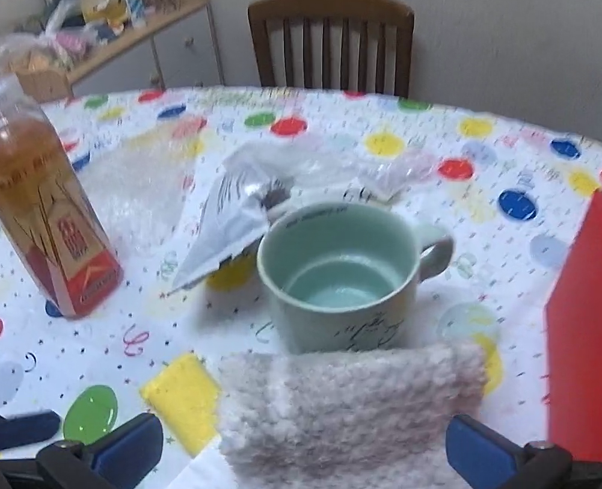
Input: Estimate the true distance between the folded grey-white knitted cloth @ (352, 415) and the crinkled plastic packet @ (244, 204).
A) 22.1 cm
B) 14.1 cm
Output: B
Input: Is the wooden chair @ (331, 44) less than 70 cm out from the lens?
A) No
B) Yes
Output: A
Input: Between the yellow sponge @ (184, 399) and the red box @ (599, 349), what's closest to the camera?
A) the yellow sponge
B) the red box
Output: B
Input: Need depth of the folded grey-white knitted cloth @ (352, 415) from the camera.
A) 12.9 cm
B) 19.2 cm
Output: B
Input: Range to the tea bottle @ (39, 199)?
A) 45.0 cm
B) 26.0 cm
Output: B
